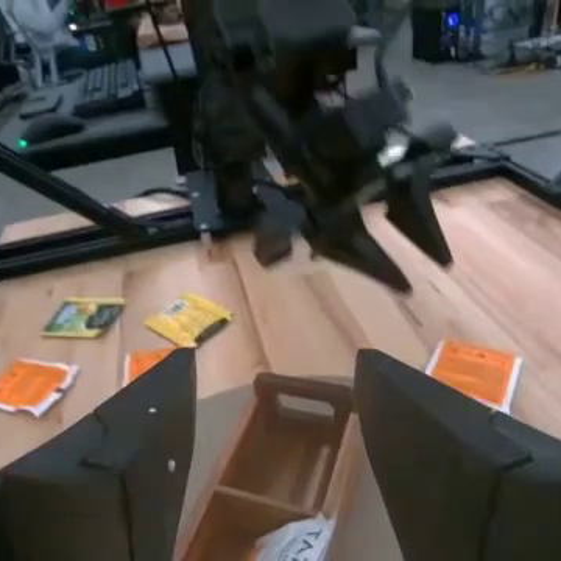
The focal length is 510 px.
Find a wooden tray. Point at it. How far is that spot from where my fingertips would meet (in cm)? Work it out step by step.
Where the fingertips would meet: pixel (283, 369), depth: about 10.9 cm
Wooden tray: pixel (281, 480), depth: about 34.1 cm
Forward = object depth - fingertip depth = 34.1 - 10.9 = 23.2 cm
Right of the fingertips: about 2.1 cm
Down from the fingertips: about 11.5 cm
Distance = sqrt(forward^2 + right^2 + down^2) = sqrt(23.2^2 + 2.1^2 + 11.5^2) = 26.0 cm
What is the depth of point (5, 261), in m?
0.666
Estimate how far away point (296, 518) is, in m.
0.278
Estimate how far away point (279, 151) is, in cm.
40.7
